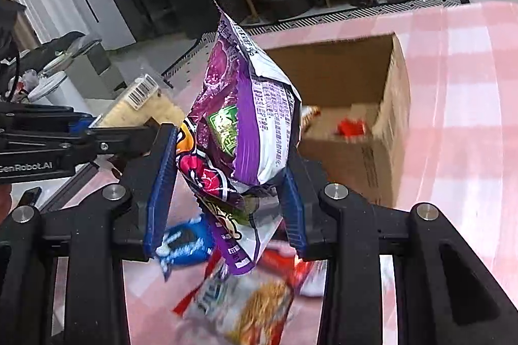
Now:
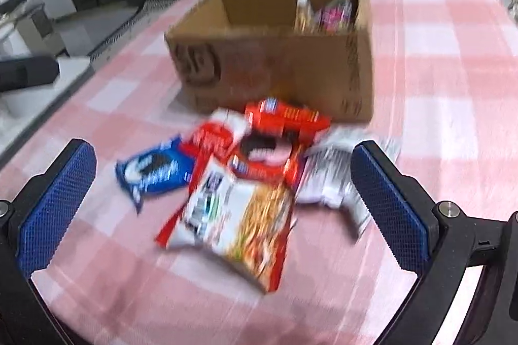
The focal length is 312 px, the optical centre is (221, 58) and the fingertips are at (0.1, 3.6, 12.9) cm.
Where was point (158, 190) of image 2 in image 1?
[183, 263]
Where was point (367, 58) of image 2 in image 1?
[385, 157]
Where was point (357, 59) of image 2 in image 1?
[374, 163]
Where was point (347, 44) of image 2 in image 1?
[363, 150]
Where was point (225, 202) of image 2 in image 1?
[231, 292]
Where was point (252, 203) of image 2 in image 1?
[253, 298]
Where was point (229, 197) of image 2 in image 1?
[235, 288]
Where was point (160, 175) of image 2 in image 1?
[186, 250]
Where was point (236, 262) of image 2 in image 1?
[235, 343]
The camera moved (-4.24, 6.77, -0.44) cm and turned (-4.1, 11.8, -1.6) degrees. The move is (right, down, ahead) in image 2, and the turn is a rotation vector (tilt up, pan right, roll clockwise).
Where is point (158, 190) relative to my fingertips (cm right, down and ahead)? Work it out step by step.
Same point in image 1: (183, 263)
Lens distortion: too large to triangulate
Depth by eye: about 28.6 cm
Right of the camera: about -6.3 cm
Down from the camera: about 13.2 cm
Offset = (right, down, depth) - fingertips = (-6.3, 13.2, 28.6) - (0.1, 3.6, 12.9) = (-6.4, 9.6, 15.7) cm
Between the fingers? no
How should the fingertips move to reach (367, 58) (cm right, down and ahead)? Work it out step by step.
Same point in image 1: (385, 157)
Lens distortion: too large to triangulate
Depth by eye: about 24.6 cm
Right of the camera: about 12.5 cm
Down from the camera: about 0.0 cm
Offset = (right, down, depth) - fingertips = (12.5, 0.0, 24.6) - (0.1, 3.6, 12.9) = (12.4, -3.6, 11.7) cm
Between the fingers? no
